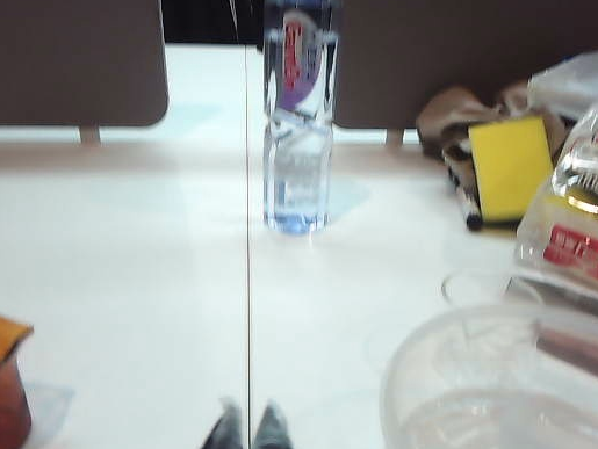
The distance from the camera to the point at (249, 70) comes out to 1082 mm.
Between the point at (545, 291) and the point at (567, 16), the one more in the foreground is the point at (545, 291).
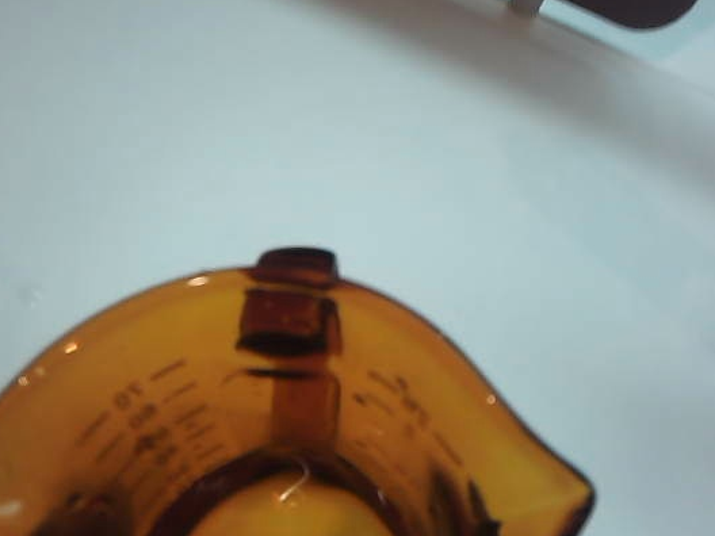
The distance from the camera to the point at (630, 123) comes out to 411 mm.
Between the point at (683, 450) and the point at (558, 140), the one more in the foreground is the point at (683, 450).
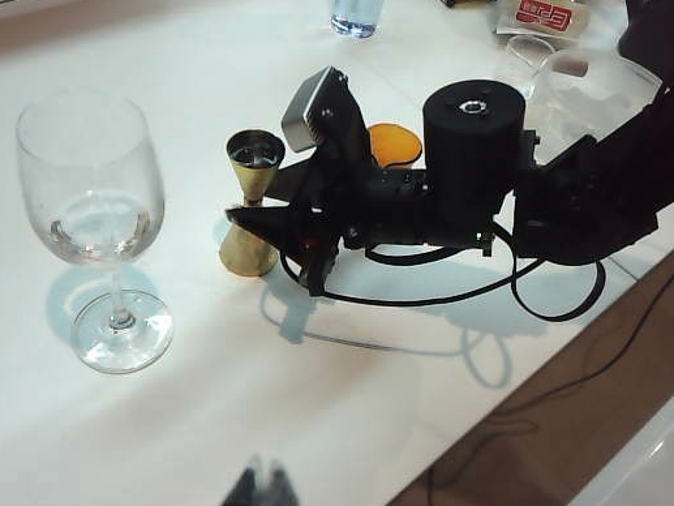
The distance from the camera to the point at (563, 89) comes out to 736 mm.
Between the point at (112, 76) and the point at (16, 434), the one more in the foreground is the point at (16, 434).
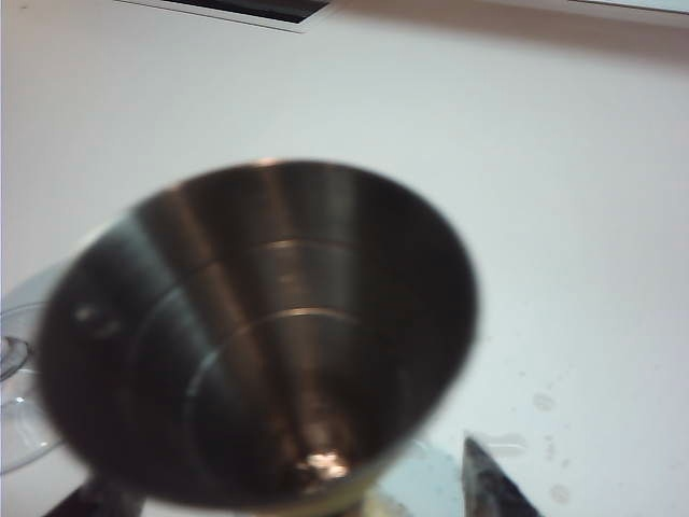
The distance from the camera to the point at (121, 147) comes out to 296 mm.
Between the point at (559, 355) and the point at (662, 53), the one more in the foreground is the point at (559, 355).
